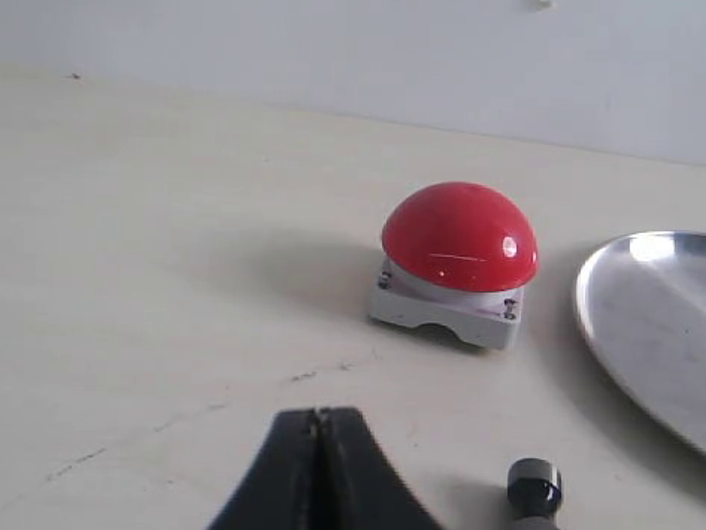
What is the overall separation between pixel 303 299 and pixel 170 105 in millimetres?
295

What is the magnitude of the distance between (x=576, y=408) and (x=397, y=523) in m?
0.35

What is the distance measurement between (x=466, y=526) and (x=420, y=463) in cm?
3.7

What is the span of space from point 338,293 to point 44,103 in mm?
336

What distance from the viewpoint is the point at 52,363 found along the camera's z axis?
1.206 ft

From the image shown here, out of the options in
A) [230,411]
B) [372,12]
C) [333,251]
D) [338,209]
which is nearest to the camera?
[230,411]

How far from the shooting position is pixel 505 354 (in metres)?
0.43

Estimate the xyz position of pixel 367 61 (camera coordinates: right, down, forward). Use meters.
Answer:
(0.013, -0.181, 0.660)

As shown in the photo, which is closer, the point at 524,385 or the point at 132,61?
the point at 524,385

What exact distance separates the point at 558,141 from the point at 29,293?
492 mm

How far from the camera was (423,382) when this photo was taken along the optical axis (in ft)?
1.31

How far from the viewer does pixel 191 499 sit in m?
0.32

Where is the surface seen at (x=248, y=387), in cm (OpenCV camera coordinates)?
(-5.4, 6.3, 37.6)

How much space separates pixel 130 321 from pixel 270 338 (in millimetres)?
79

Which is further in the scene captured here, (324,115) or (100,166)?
(324,115)

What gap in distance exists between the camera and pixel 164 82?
2.217 ft

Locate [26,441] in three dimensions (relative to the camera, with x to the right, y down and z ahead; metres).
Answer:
(-0.148, 0.080, 0.326)

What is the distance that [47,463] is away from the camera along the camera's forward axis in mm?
318

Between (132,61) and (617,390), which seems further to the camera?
(132,61)

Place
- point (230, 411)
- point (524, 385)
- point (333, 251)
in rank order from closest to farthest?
point (230, 411) < point (524, 385) < point (333, 251)

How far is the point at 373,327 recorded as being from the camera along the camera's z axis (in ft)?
1.42

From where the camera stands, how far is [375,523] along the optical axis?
0.267 feet

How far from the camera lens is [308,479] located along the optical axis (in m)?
0.09
